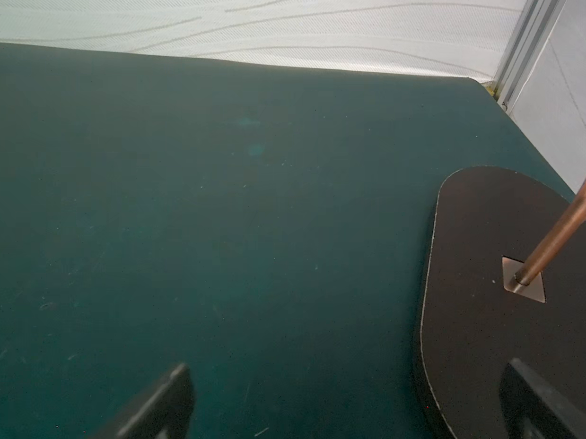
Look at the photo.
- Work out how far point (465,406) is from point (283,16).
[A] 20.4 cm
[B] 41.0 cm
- B
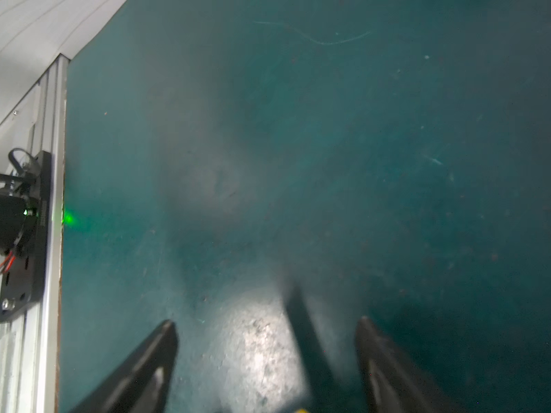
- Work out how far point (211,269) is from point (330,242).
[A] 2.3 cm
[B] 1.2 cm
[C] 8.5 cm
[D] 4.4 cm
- C
